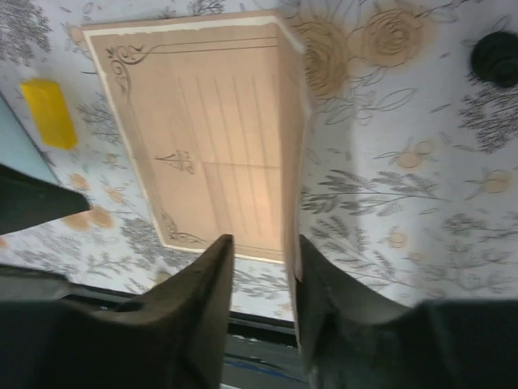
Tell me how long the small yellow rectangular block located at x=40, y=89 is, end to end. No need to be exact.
5 cm
